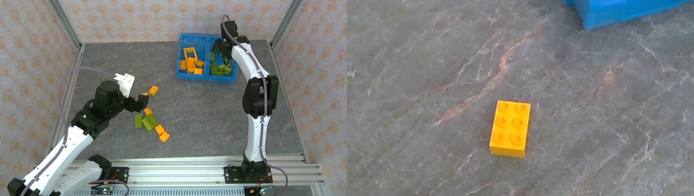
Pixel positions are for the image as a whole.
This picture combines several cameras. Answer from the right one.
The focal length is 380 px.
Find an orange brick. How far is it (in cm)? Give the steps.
Location: (511, 127)
Edges: (506, 156), (513, 101)
Apparent size = sqrt((513 - 506)^2 + (156 - 101)^2) = 55 px
Real size: about 5.2 cm
Distance = focal length * real size / apparent size = 380 * 5.2 / 55 = 35.9 cm
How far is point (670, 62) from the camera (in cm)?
41.1
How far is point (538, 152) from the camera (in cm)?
35.6
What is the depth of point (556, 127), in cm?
37.0
